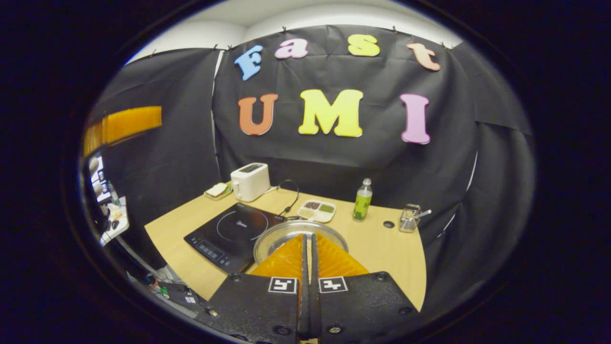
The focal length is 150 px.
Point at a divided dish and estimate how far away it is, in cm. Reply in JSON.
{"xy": [316, 210], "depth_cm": 68.6}
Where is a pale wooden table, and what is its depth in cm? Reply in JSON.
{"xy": [382, 248], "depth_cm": 45.3}
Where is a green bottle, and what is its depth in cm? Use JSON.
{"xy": [363, 199], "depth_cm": 57.6}
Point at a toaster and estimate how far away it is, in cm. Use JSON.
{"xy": [249, 181], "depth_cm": 71.0}
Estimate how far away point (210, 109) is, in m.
0.867
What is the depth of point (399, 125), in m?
0.652
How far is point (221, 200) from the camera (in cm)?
71.5
